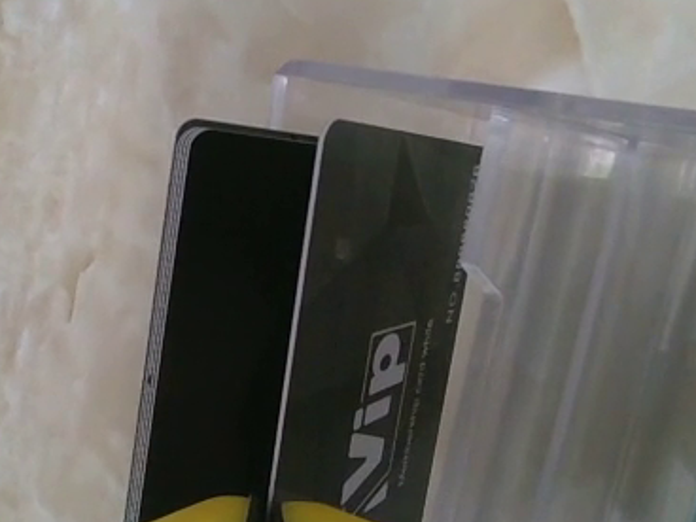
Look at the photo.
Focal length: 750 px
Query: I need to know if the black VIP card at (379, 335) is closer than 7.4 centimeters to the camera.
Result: No.
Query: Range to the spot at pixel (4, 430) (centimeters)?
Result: 27.8 centimeters.
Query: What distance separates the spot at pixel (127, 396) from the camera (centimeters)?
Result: 23.3 centimeters.
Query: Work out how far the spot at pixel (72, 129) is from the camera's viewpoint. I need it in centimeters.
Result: 24.4 centimeters.
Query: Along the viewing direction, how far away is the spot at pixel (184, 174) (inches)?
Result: 4.0 inches.
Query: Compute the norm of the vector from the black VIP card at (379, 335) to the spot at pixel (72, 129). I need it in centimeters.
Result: 17.9 centimeters.
